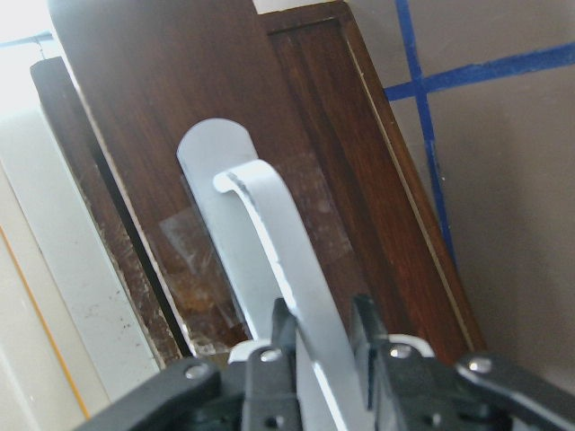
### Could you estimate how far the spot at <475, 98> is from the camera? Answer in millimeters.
237 mm

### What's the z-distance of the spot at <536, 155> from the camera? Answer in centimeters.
22.0 cm

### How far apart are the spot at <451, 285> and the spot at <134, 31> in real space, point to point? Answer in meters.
0.252 m

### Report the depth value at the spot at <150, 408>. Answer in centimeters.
8.9 cm

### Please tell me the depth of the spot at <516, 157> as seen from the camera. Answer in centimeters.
23.1 cm

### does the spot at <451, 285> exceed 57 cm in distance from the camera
no

